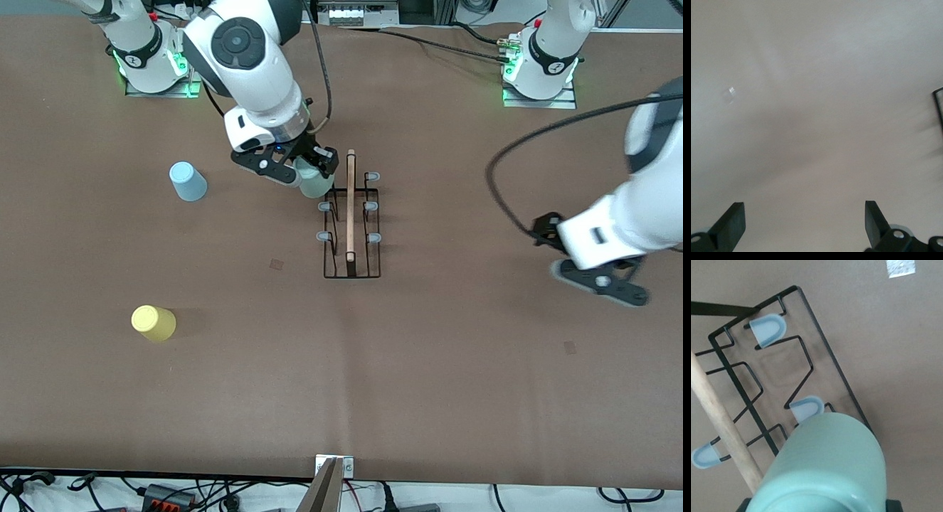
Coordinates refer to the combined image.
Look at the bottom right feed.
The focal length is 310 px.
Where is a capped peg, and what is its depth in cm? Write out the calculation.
Pixel: (806, 409)
Edge pixels: (793, 414), (822, 400)
Span in pixels = √((822 - 793)² + (414 - 400)²) = 32 px
Actual span ≈ 2.5 cm
Depth = focal length × actual span / span in pixels = 310 × 2.5 / 32 = 24.2 cm
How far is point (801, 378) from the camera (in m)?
0.388
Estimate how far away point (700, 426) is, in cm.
42.6
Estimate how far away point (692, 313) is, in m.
0.250
